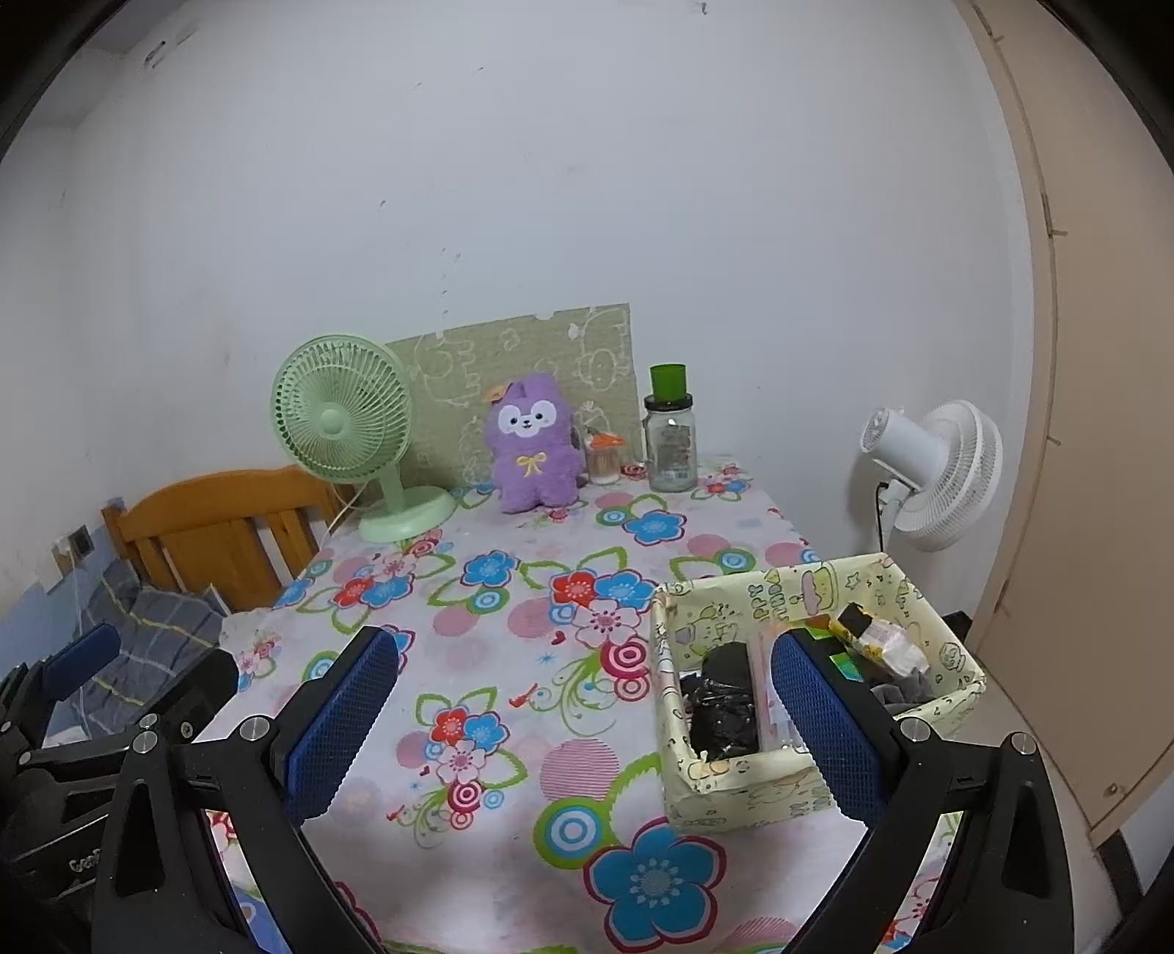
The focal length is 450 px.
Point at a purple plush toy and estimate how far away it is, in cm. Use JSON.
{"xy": [527, 425], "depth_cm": 67.2}
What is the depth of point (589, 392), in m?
0.752
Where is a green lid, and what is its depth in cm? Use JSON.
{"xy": [666, 376], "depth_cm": 61.1}
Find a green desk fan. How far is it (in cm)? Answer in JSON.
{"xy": [340, 405], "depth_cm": 51.4}
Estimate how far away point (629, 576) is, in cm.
49.7
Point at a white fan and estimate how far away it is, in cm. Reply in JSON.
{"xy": [943, 461], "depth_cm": 59.5}
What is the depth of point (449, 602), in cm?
49.5
